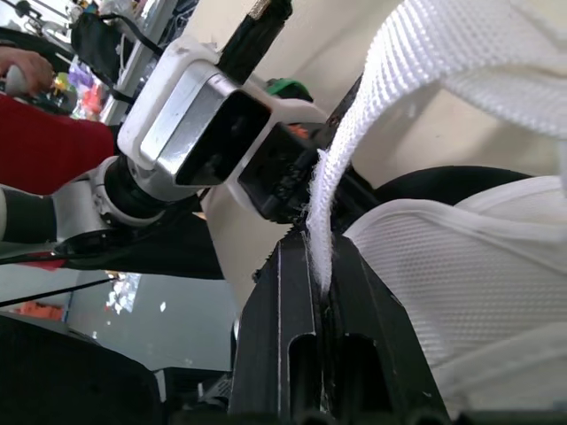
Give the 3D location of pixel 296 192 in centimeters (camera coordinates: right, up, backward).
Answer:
(0.6, 0.9, -15.0)

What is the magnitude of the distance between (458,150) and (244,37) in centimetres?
10.9

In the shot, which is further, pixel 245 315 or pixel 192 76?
pixel 192 76

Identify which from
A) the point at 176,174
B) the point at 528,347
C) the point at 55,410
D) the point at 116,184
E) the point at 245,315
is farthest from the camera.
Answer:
the point at 116,184

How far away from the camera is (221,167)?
14.3 cm

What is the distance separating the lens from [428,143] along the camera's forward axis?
0.176 metres

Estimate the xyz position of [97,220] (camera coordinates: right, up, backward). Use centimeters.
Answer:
(-15.4, -0.5, -28.5)

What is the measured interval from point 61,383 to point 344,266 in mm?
228

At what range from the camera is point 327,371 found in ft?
0.207

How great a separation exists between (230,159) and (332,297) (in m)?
0.091

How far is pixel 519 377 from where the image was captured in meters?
0.096

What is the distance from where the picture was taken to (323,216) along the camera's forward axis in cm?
7.4

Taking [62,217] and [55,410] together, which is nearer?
[55,410]

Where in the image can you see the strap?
(341, 142)

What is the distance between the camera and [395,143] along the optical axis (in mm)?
192

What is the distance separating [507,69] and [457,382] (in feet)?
0.275

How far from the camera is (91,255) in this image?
29.4 cm

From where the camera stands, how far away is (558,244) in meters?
0.100
